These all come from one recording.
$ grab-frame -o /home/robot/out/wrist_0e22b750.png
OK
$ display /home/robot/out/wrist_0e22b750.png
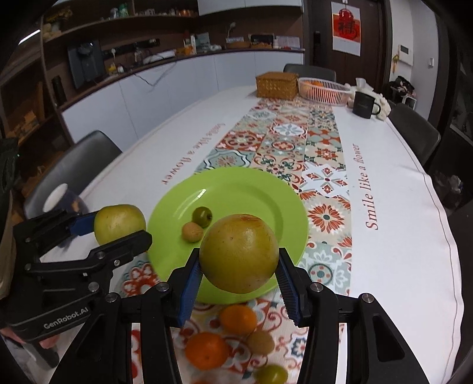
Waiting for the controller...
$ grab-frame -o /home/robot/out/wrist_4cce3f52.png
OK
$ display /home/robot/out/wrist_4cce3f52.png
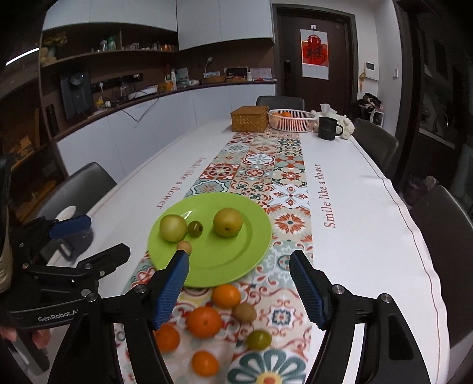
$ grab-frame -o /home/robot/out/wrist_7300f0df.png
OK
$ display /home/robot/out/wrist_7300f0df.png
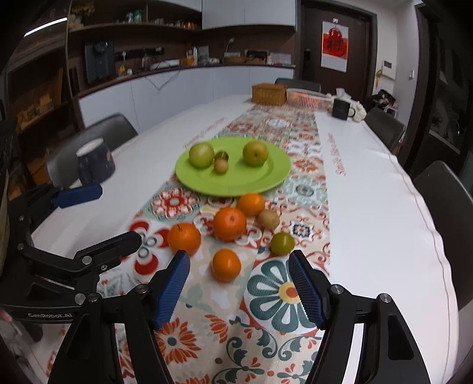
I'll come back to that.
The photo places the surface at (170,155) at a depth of 41 cm.
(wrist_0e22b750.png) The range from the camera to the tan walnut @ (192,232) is 22 cm.
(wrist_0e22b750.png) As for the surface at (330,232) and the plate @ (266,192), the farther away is the plate @ (266,192).
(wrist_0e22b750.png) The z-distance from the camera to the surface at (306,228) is 21 cm.
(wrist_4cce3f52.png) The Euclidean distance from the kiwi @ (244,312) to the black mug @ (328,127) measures 78 cm.
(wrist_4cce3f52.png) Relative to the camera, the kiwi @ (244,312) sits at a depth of 19 cm.
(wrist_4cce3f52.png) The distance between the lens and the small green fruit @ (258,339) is 16 cm.
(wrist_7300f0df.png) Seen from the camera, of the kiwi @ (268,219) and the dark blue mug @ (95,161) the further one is the dark blue mug.
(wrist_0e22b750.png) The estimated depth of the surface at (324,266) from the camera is 20 cm.
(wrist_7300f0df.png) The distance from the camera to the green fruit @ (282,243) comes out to 20 cm.
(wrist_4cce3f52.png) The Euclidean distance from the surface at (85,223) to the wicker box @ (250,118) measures 76 cm.
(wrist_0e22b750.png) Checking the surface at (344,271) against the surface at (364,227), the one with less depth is the surface at (344,271).
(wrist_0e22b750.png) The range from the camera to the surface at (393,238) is 21 cm.
